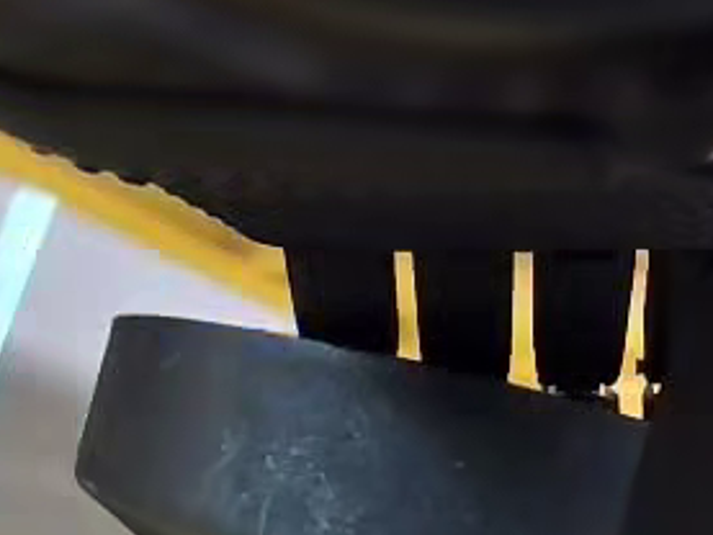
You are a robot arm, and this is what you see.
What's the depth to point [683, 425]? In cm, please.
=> 6.4 centimetres.
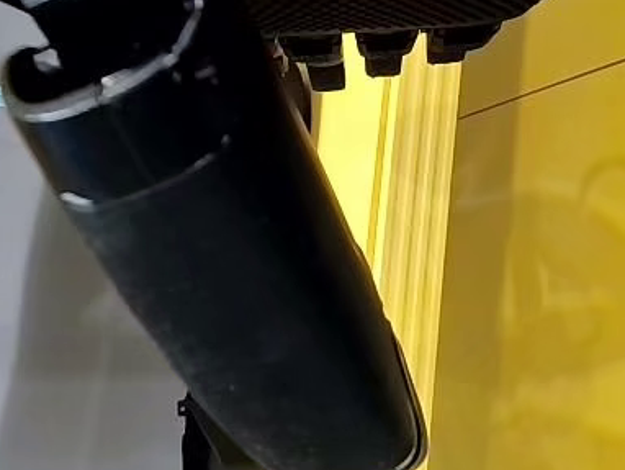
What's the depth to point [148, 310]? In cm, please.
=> 6.3 centimetres.
